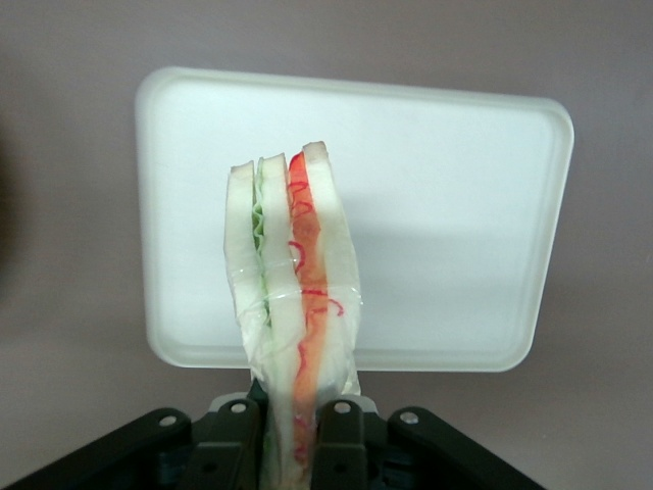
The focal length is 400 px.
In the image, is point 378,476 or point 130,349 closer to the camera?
point 378,476

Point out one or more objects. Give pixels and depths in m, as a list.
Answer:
- sandwich (295,306): 0.132 m
- cream tray (459,224): 0.379 m

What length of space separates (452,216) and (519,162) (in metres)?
0.080

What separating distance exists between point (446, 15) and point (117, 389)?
0.462 metres

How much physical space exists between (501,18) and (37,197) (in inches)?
16.95

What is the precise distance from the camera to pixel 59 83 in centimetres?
32.3

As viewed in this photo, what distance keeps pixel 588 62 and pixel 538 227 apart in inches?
6.01

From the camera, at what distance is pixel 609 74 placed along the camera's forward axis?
1.177ft

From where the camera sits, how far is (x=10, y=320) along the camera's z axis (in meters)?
0.364

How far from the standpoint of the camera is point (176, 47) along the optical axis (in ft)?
1.063

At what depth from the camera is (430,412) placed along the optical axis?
0.113 meters

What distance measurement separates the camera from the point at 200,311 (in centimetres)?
37.7

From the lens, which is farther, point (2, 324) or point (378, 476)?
point (2, 324)

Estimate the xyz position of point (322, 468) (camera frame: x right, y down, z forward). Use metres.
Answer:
(-0.001, 0.047, 0.085)

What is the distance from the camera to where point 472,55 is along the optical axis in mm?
345

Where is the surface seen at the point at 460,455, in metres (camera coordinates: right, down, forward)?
(0.032, 0.049, 0.094)

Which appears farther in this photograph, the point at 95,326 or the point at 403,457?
the point at 95,326

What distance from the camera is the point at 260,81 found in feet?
1.095
